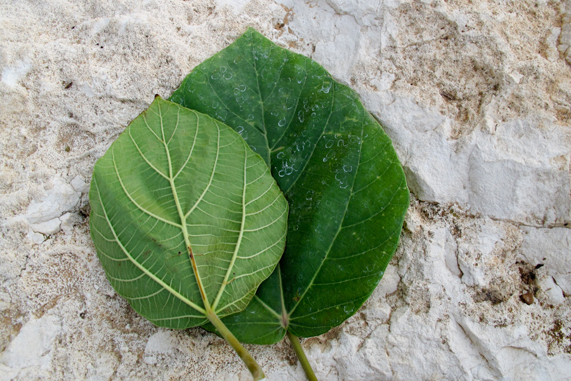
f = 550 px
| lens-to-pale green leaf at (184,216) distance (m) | 0.283 |
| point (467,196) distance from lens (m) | 0.324 |
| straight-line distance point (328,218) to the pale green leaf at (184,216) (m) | 0.078 |
